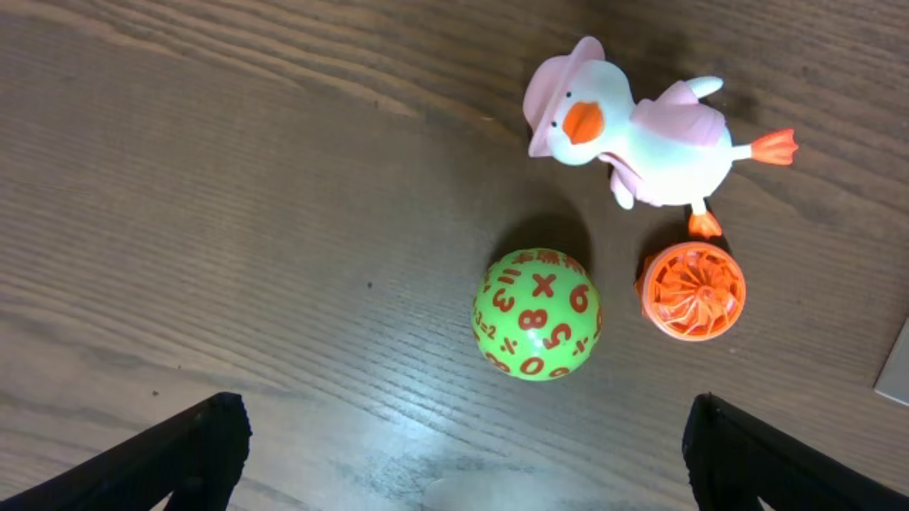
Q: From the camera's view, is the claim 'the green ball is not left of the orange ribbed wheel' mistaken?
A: Yes.
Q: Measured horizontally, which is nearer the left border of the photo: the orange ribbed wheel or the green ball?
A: The green ball.
